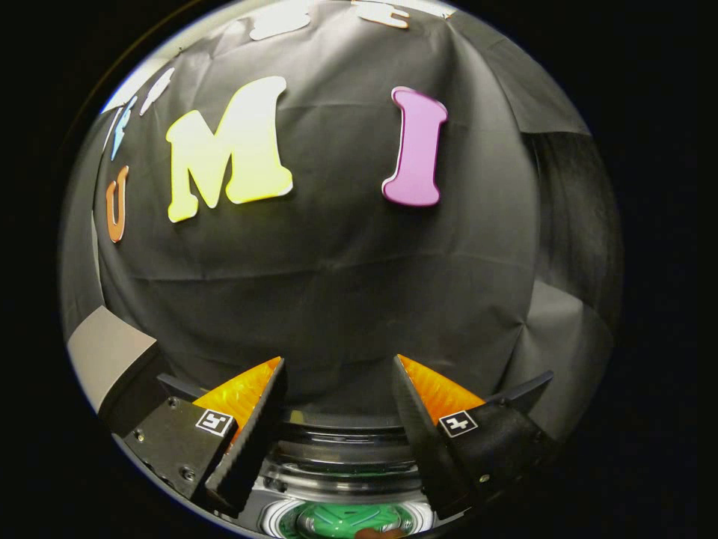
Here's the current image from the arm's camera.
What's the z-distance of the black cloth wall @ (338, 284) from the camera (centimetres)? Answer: 48.1 cm.
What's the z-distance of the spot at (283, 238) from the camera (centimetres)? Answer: 44.8 cm.
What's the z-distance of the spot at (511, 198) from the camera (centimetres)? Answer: 41.5 cm.
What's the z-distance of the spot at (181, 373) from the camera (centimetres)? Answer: 55.7 cm.
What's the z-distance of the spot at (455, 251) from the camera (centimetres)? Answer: 46.2 cm.
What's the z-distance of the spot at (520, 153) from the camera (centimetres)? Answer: 38.0 cm.
